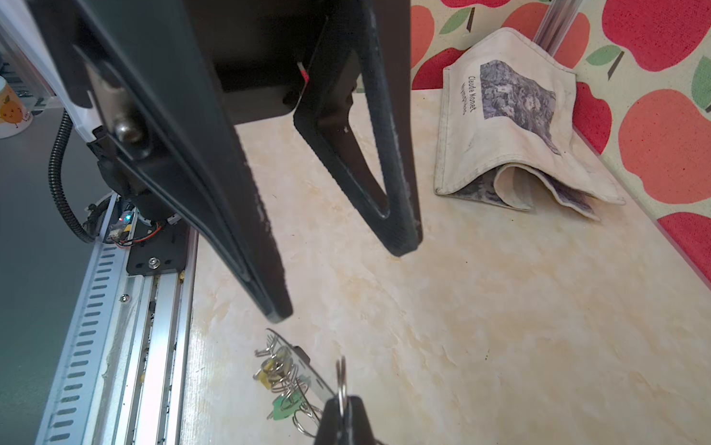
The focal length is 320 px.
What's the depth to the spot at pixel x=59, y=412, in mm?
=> Around 314 mm
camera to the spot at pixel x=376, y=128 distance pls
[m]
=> Around 0.099 m
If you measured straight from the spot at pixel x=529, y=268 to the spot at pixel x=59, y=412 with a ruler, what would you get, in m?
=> Around 0.582 m
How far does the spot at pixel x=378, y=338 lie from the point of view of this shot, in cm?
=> Around 38.9 cm
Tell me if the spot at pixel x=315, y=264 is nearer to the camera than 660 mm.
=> Yes
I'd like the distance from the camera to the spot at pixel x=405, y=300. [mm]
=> Around 421 mm
